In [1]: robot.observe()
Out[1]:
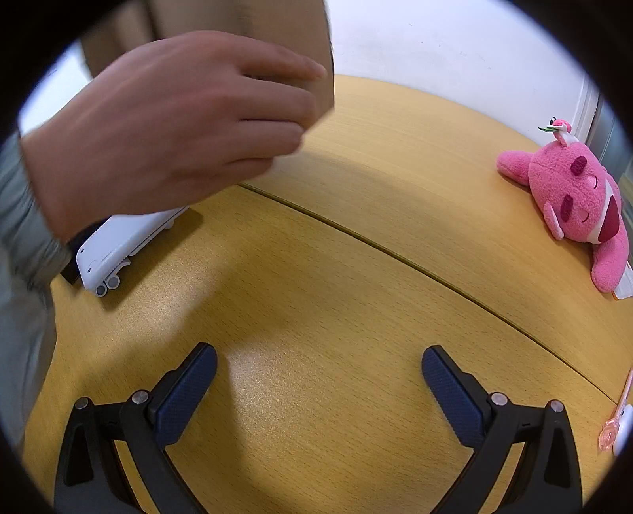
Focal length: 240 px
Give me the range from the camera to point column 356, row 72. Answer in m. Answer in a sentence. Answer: The camera is 0.710 meters from point column 356, row 72.
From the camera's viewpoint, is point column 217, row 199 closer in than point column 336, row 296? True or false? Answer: False
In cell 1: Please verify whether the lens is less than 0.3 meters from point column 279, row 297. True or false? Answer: True
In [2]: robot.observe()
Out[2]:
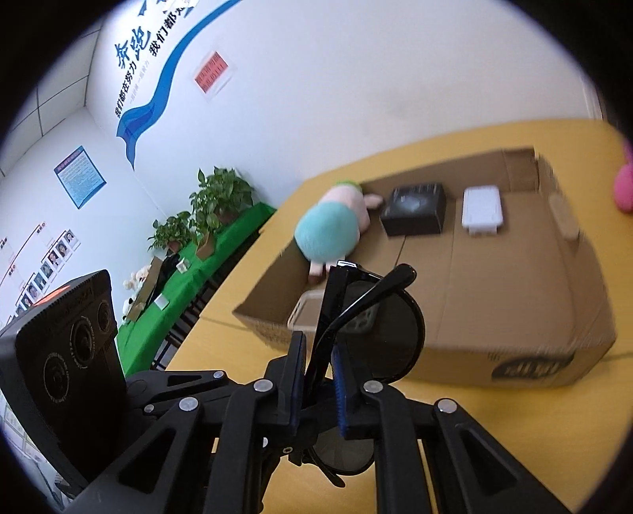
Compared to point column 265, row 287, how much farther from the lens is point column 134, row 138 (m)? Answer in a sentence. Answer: Point column 134, row 138 is farther by 0.946 meters.
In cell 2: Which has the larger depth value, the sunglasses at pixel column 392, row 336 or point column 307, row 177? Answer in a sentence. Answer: Point column 307, row 177, it's more distant.
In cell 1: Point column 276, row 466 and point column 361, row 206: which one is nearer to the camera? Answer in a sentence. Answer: Point column 276, row 466 sits closer.
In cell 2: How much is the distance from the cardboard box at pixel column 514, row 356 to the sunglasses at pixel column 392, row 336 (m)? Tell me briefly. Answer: Roughly 0.097 meters.
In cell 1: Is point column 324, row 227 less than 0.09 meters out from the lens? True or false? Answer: False
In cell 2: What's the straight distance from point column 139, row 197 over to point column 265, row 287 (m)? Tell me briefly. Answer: 2.362 meters
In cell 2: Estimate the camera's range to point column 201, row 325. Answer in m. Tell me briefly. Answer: Maybe 0.615 meters.
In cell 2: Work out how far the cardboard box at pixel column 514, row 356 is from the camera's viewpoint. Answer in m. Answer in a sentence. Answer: The camera is 0.116 meters from the cardboard box at pixel column 514, row 356.
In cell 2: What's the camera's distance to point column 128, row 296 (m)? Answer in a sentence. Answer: Point column 128, row 296 sits about 1.770 meters away.
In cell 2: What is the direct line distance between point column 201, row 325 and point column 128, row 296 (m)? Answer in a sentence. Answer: It's about 1.864 meters.
